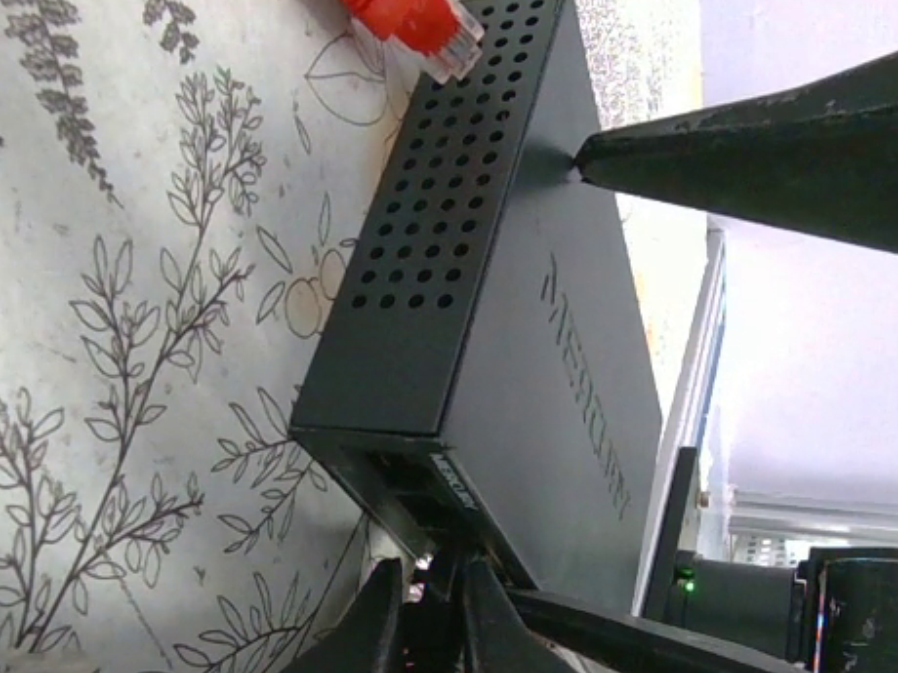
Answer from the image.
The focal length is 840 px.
Of the two candidates, the black perforated box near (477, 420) and the red plug, the one nearest the TCP is the black perforated box.
